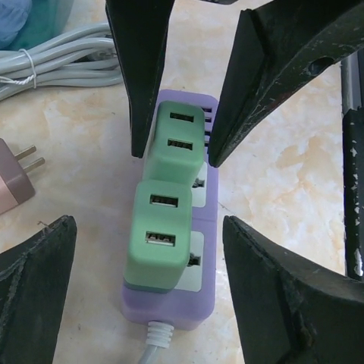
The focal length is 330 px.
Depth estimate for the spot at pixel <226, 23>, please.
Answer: 34.9 cm.
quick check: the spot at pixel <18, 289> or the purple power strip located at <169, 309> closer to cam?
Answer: The spot at pixel <18, 289>.
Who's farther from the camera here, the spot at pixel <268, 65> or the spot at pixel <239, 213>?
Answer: The spot at pixel <239, 213>.
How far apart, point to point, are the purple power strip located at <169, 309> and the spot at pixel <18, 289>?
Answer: 9.6 cm.
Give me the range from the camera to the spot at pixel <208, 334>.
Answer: 18.9 cm.
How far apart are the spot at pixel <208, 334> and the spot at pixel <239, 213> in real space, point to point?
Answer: 8.3 cm.
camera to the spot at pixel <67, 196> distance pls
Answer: 21.9 cm.
